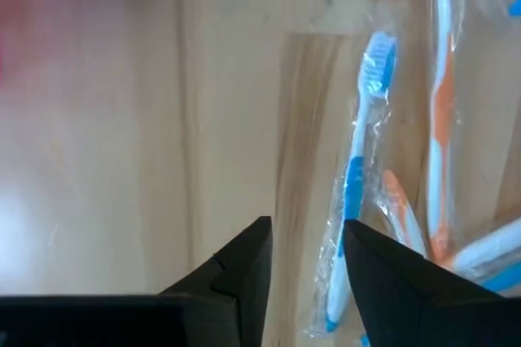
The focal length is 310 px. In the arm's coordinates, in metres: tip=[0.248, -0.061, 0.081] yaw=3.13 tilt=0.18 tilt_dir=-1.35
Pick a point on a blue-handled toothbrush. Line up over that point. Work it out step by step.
Blue-handled toothbrush: pixel (356, 168)
Spot straight below the gripper: (303, 186)
Gap right in the image ~ 0.030 m
Gap up in the image ~ 0.011 m
Image right, in the arm's axes = (cos(yaw), sin(yaw)) = (cos(3.13), sin(3.13)) = (-1.000, 0.012)
Image up, in the arm's axes = (-sin(yaw), cos(yaw)) = (-0.012, -1.000)
Move = gap right * image right + gap up * image up = 0.030 * (-1.000, 0.012) + 0.011 * (-0.012, -1.000) = (-0.030, -0.011) m
Target = tip + move = (0.248, -0.061) + (-0.030, -0.011) = (0.218, -0.072) m
Distance to move = sqrt((-0.030)**2 + (-0.011)**2) = 0.032 m
Lined up to begin with (within 0.02 m)? 0.032 >= 0.02, so no
